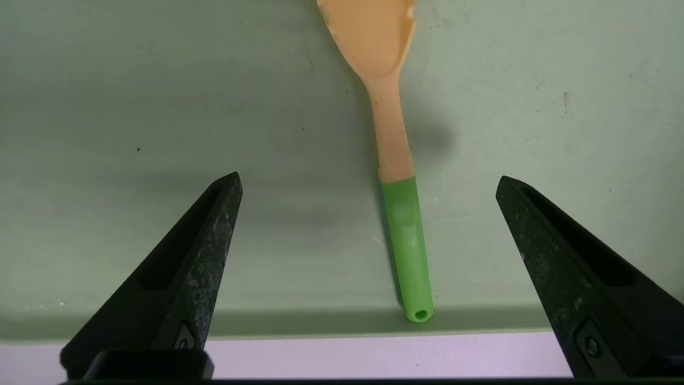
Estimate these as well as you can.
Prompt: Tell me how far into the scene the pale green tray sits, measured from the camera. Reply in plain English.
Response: About 13 centimeters.

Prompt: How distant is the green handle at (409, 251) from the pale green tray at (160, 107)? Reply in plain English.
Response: About 12 centimeters.

